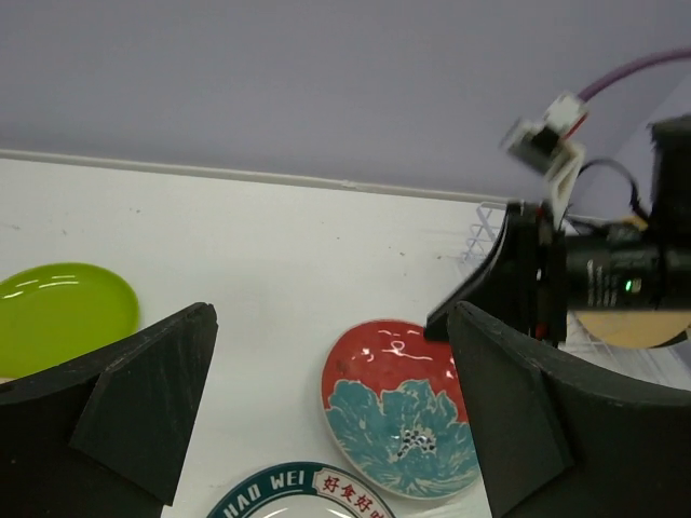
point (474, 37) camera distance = 0.63 meters
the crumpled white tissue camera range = Not found
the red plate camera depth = 0.47 meters
